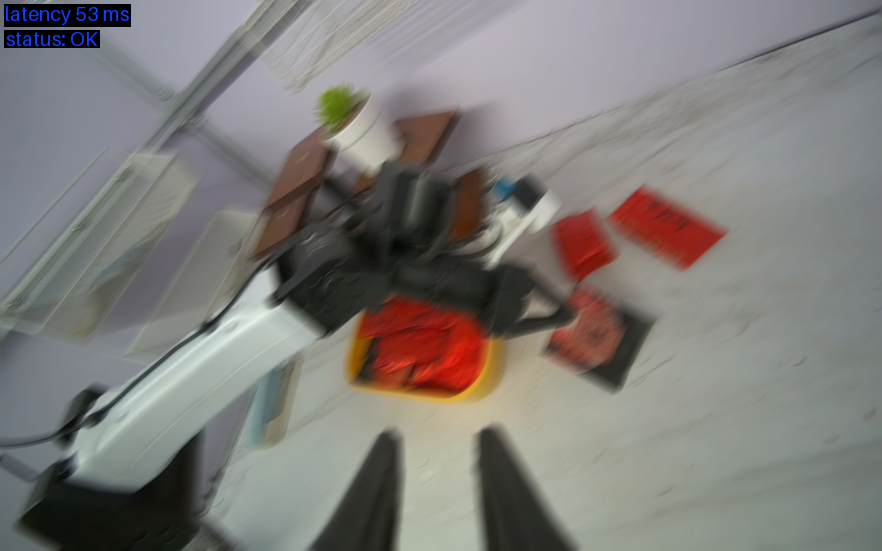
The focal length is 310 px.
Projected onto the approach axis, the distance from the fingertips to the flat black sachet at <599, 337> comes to 20.5 cm.
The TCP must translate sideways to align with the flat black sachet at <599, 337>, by 17.2 cm to the right.
